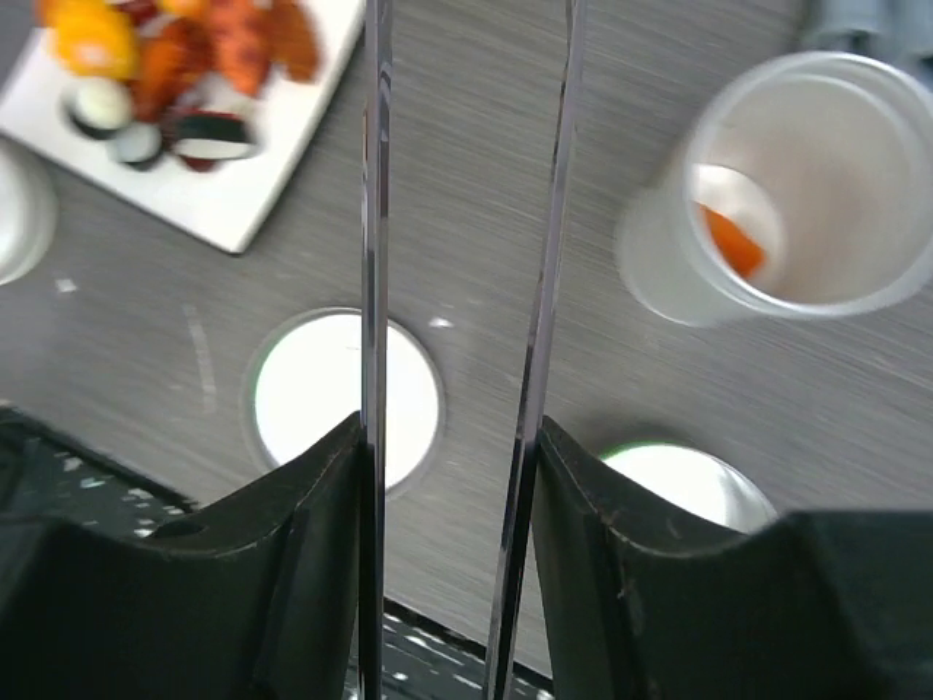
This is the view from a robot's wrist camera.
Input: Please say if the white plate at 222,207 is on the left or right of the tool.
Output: Left.
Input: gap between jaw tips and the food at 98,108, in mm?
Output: About 346 millimeters.
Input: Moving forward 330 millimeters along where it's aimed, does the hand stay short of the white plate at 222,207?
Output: No.
